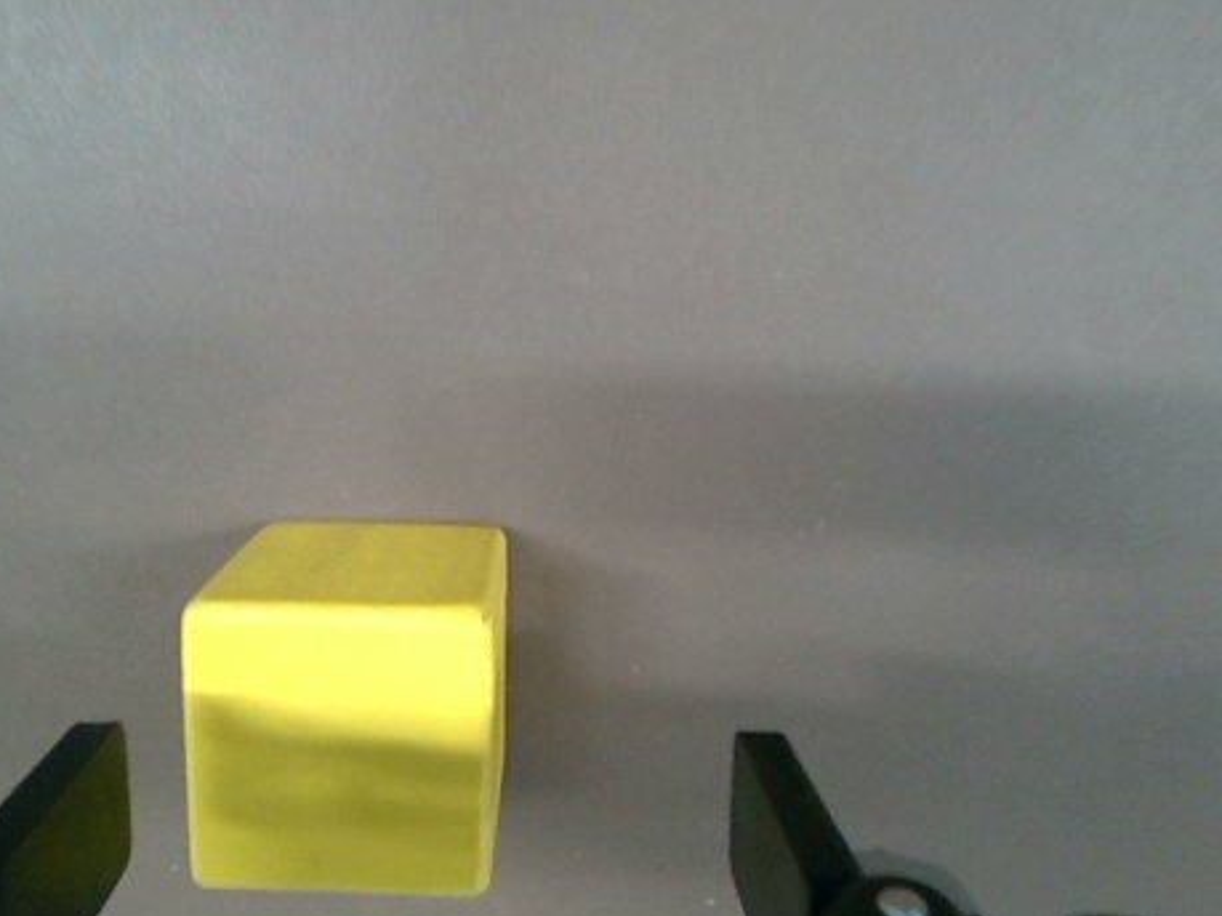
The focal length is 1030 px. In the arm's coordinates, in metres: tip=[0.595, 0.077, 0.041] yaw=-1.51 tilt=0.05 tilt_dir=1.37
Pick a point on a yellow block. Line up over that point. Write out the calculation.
Yellow block: pixel (347, 706)
Where the gripper would land: (439, 757)
Gap right in the picture: about -0.014 m
Gap up in the picture: about 0.009 m
Picture right, in the arm's axes = (cos(yaw), sin(yaw)) = (cos(-1.51), sin(-1.51)) = (0.061, -0.998)
Picture up, in the arm's axes = (-sin(yaw), cos(yaw)) = (0.998, 0.061)
Move = gap right * picture right + gap up * picture up = -0.014 * (0.061, -0.998) + 0.009 * (0.998, 0.061) = (0.008, 0.015) m
Goal = tip + move = (0.595, 0.077) + (0.008, 0.015) = (0.603, 0.092) m
Length of the move = sqrt(0.008^2 + 0.015^2) = 0.017 m
Lined up before the move (within 0.02 m)? 0.017 < 0.02, so yes
